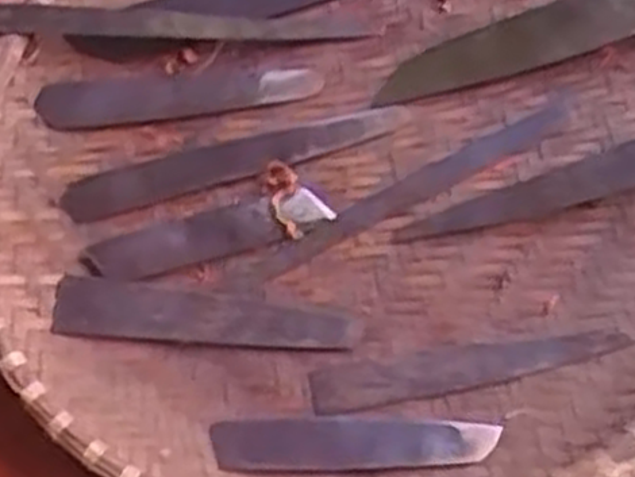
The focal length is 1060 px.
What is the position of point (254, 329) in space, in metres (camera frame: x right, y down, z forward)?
(-0.027, 0.038, 0.451)

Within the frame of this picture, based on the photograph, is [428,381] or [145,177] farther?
[145,177]

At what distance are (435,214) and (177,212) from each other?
0.115 meters

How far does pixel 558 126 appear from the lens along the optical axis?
1.567 ft

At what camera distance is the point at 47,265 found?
46.4 cm

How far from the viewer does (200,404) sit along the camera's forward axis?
439 mm

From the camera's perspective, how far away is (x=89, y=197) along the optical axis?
0.478 metres

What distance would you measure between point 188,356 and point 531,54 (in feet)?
0.687

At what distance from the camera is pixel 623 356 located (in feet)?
1.420

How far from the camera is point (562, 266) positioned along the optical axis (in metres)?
0.455

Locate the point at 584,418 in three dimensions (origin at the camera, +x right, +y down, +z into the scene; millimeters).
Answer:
(108, 72, 424)

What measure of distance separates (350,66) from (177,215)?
10.8cm

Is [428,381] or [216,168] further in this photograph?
[216,168]

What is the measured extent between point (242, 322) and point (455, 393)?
95 millimetres

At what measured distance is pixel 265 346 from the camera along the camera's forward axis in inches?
17.64

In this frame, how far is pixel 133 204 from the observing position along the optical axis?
0.478 metres

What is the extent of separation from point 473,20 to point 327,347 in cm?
17.6

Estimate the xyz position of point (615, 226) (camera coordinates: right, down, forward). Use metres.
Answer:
(0.131, -0.005, 0.459)

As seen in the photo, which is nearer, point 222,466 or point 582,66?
point 222,466

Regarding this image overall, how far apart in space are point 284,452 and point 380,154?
142mm

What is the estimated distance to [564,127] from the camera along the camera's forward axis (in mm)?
478
